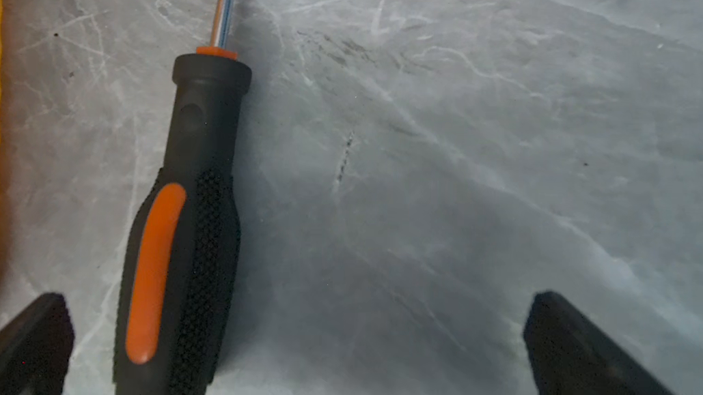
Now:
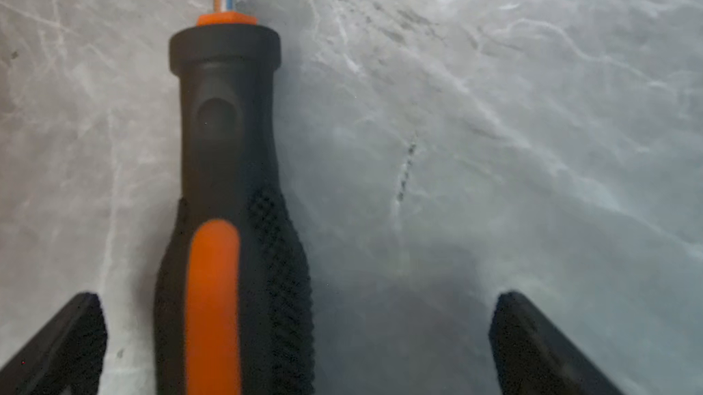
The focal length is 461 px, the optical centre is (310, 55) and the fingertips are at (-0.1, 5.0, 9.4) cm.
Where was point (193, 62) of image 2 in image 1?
[183, 79]
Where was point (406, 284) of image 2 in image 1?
[342, 242]
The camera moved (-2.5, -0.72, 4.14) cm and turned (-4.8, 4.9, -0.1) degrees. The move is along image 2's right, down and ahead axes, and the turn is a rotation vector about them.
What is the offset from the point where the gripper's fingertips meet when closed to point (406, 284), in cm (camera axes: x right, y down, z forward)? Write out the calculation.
In image 1: (342, 242)
Lens distortion: small
Without the rotation = (342, 242) rotated by (4.8, -4.9, 0.1) degrees = (302, 198)
Disparity in x = 302 - 406 = -104 px
Pixels from centre = 302 - 310 = -8 px
Depth = (focal length * move right - pixels from centre * move ahead) / disparity = (461 * (-2.5) - (-8) * 4.14) / (-104) = (-1152.5 - (-33.12)) / (-104) = -1119.38 / (-104) = 10.8 cm
Right of the camera ~ 2.3 cm
Down from the camera ~ 5.0 cm
Offset = (right, down, depth) - fingertips = (2.3, 5.0, 10.8) - (-0.1, 5.0, 9.4) = (2.4, 0.0, 1.4) cm
Would closing now pinch that exact spot? maybe
